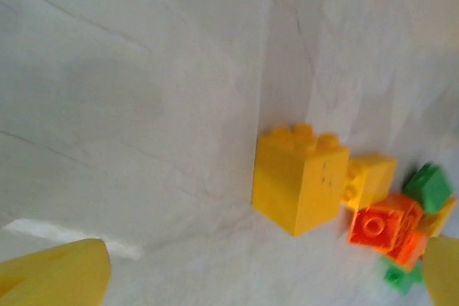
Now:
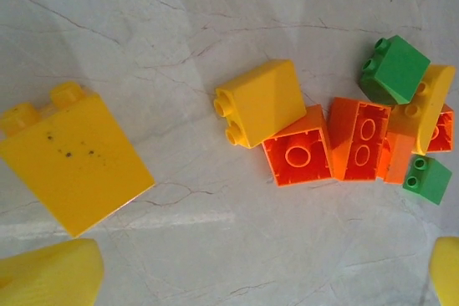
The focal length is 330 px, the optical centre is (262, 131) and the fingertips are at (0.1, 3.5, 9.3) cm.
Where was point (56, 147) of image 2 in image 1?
[323, 174]
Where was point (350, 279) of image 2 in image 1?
out of view
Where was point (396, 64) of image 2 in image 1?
[436, 184]
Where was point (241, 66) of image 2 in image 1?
[364, 149]
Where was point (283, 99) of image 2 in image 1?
[383, 183]
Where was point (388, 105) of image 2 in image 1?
[422, 211]
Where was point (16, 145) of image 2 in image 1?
[312, 165]
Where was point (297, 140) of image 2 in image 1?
[378, 215]
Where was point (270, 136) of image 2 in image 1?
[366, 206]
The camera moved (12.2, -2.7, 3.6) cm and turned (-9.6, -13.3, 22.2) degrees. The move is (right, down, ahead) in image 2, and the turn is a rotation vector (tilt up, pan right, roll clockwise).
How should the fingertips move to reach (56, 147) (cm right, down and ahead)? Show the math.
Same point in image 1: (323, 174)
Lens distortion: small
With the camera's turn undone = (323, 174) rotated by (9.6, 13.3, -22.2) degrees = (407, 77)
Shift in x = 407 - 56 = 351 px
Pixels from centre = 407 - 262 = 145 px
Depth = (focal length × move right - pixels from centre × move ahead) / shift = (330 × 12.2 - 145 × 3.6) / 351 = (4026 - 522) / 351 = 3504 / 351 = 10.0 cm
Right of the camera = (x - centre x) × depth / focal length = (56 - 262) × 10.0 / 330 = -6.2 cm
Down from the camera = (y - centre y) × depth / focal length = (147 - 131) × 10.0 / 330 = 0.5 cm
From the fingertips = (right, down, depth) - fingertips = (-6.2, 0.5, 10.0) - (0.1, 3.5, 9.3) = (-6.3, -3.0, 0.7) cm
Would closing now pinch that exact spot? no
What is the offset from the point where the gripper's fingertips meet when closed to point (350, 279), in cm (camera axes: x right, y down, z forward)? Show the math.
Same point in image 1: out of view, so can't triangulate
Depth by eye ≈ 25.4 cm
Right of the camera = (x - centre x) × depth / focal length = (350 - 262) × 25.4 / 330 = 6.8 cm
Down from the camera = (y - centre y) × depth / focal length = (279 - 131) × 25.4 / 330 = 11.4 cm
From the fingertips = (right, down, depth) - fingertips = (6.8, 11.4, 25.4) - (0.1, 3.5, 9.3) = (6.7, 7.9, 16.1) cm
Would closing now pinch that exact spot? no
